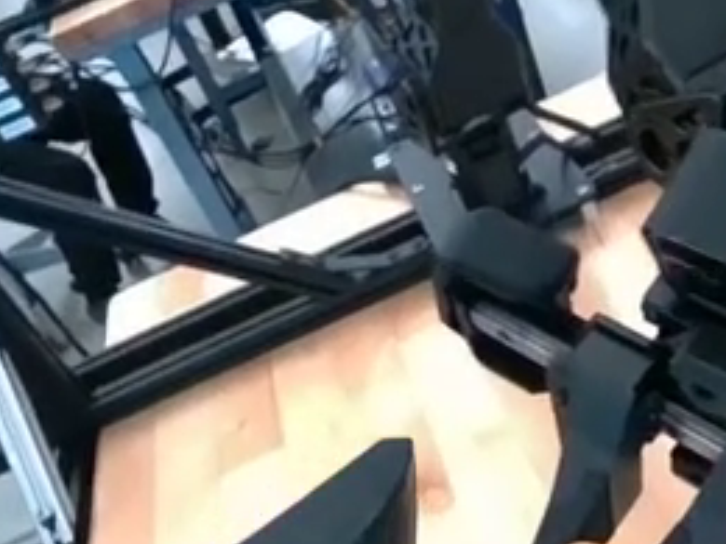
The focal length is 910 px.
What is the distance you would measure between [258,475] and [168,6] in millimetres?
1432

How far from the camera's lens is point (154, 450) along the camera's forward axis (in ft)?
2.164

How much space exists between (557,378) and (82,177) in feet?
6.468

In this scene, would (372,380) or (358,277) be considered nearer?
(372,380)

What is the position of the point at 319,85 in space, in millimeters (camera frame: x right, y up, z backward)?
(-126, 600, -3025)

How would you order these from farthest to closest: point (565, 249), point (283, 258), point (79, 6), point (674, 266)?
point (79, 6) → point (283, 258) → point (565, 249) → point (674, 266)

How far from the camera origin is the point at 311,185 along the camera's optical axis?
251.6cm

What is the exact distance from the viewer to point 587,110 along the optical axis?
0.794 m

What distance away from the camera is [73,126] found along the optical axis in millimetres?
2062

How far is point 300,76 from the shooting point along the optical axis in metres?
3.098

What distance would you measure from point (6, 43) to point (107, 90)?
0.225m

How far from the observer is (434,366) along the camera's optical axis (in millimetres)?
606

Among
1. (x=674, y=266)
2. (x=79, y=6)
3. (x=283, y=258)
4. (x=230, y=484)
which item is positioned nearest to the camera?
(x=674, y=266)

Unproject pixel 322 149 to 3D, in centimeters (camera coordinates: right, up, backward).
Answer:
(-10.5, 34.9, -267.4)

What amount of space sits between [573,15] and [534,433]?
264.4cm

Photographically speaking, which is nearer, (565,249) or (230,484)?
(565,249)

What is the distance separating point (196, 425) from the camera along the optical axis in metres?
0.663

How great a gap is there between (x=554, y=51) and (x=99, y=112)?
139.3 cm

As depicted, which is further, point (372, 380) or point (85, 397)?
point (85, 397)

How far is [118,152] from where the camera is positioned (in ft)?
7.218

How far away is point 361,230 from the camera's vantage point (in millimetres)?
744

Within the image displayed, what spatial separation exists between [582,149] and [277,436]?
0.325m

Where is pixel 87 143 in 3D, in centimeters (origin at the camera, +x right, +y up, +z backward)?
(-60.5, 28.4, -217.4)
